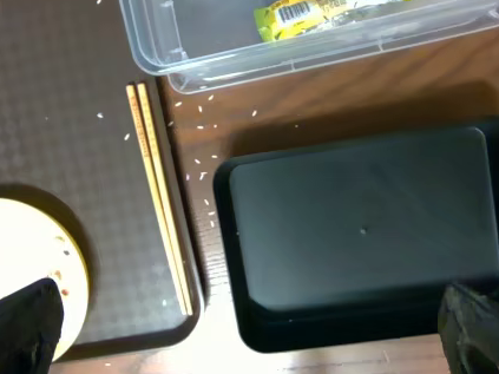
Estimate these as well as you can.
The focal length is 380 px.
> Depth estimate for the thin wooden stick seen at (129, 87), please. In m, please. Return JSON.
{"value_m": 0.378}
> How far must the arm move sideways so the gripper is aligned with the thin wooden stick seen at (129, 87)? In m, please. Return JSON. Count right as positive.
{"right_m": -0.117}
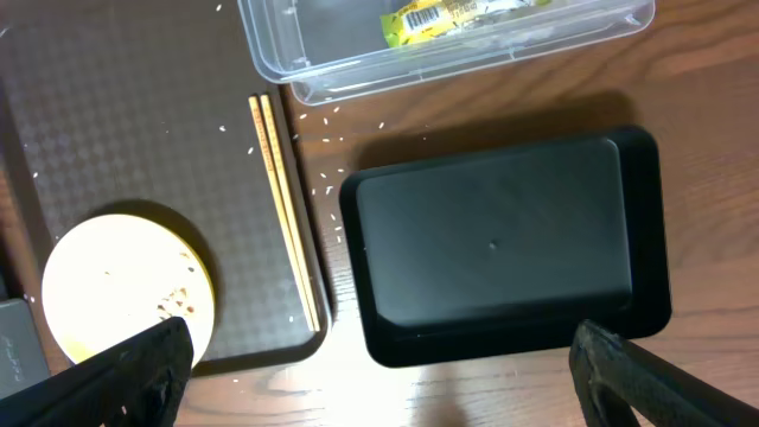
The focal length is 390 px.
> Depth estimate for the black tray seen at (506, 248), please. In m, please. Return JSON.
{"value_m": 0.369}
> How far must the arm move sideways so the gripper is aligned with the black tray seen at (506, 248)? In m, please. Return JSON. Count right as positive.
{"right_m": 0.124}
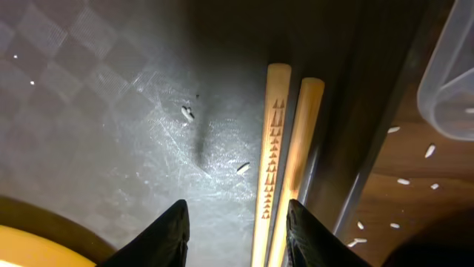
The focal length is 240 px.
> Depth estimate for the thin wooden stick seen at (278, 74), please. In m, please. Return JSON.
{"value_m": 0.081}
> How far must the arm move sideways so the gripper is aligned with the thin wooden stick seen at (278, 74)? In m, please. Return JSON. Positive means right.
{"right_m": 0.015}
